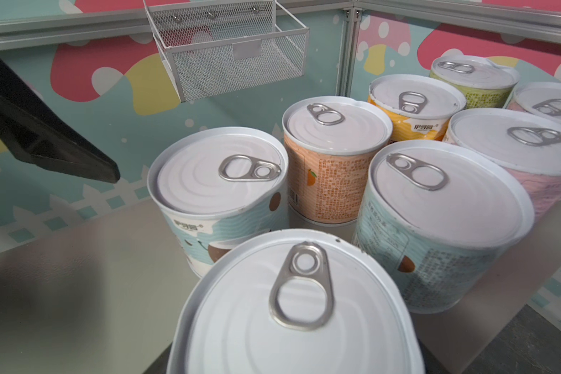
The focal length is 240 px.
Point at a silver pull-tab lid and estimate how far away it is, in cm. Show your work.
Location: (293, 351)
Edge pixels: (176, 327), (413, 327)
Size in the image = 413 − 176 = 237 px
Actual size ≈ 7.5 cm
Distance from the camera = focal length × actual size ÷ size in the image = 240 × 7.5 ÷ 237 = 7.6 cm
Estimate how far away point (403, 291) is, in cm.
13.1
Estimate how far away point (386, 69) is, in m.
0.63
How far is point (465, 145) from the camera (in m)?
0.15
